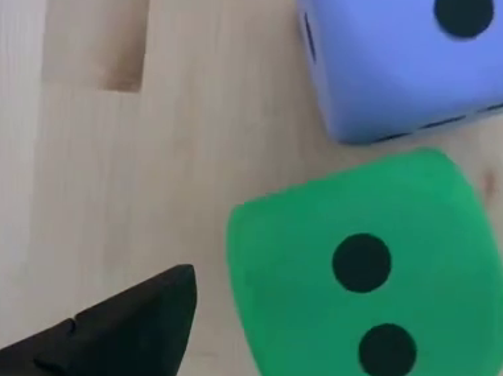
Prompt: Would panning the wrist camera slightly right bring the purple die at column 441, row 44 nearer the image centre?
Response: yes

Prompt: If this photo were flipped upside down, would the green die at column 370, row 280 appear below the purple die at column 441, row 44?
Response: no

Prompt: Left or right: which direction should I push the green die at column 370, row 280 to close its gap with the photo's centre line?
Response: left

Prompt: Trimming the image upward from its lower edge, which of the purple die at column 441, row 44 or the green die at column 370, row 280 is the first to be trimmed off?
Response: the green die

